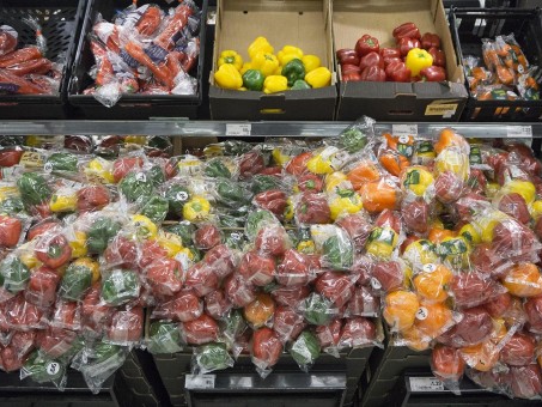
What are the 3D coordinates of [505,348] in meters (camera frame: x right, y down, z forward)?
(0.81, 0.50, 1.83)

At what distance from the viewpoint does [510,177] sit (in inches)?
87.5

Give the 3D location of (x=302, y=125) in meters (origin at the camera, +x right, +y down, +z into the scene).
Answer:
(0.13, -0.33, 2.22)

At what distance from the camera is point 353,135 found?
2.13 metres

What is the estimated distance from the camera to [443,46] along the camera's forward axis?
2.58 metres

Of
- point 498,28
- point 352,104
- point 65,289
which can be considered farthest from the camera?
point 498,28

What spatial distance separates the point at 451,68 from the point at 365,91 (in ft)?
1.69

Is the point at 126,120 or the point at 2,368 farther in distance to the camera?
the point at 126,120

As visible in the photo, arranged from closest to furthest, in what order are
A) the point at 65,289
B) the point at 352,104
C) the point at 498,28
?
the point at 65,289, the point at 352,104, the point at 498,28

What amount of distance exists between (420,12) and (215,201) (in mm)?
1547

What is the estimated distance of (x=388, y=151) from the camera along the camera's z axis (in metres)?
2.21

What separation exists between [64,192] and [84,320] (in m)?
0.53

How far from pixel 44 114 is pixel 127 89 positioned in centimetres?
36

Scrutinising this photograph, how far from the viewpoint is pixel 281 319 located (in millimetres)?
1791

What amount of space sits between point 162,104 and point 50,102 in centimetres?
46

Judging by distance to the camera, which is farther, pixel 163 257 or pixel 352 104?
pixel 352 104

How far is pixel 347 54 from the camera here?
99.8 inches

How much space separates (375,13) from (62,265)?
6.59 feet

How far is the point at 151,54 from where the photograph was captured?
241cm

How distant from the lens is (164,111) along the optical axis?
2196 mm

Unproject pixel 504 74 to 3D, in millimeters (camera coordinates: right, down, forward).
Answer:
(1100, -607, 2513)

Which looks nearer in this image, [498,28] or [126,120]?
[126,120]

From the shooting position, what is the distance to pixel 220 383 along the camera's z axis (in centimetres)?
188
